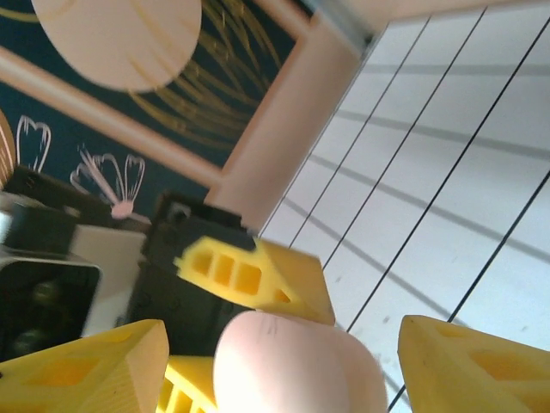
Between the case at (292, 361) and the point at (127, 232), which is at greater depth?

The point at (127, 232)

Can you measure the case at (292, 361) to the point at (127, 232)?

11.0 cm

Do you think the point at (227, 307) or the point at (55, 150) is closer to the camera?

The point at (227, 307)

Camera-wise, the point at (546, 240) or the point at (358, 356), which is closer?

The point at (358, 356)

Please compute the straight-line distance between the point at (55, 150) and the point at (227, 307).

54.7 cm

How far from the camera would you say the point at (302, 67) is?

71.3 cm

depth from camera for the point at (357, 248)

50.0 cm

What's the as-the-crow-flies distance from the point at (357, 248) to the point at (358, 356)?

42.0 cm

